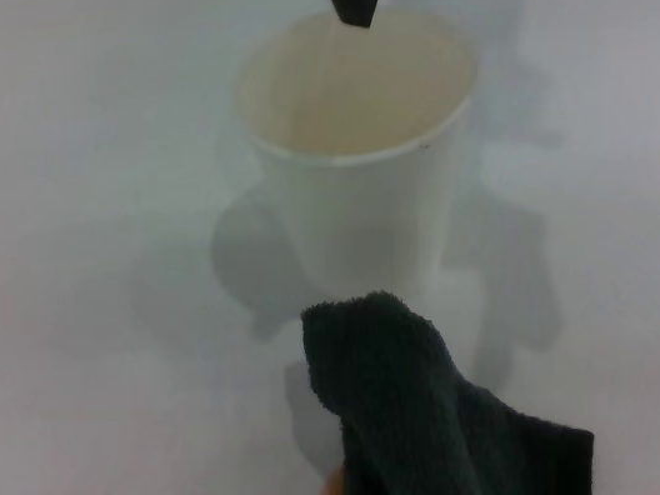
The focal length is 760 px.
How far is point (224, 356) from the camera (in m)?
0.257
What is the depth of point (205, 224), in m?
0.299
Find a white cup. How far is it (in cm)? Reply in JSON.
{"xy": [354, 116], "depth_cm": 26.1}
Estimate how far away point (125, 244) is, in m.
0.298
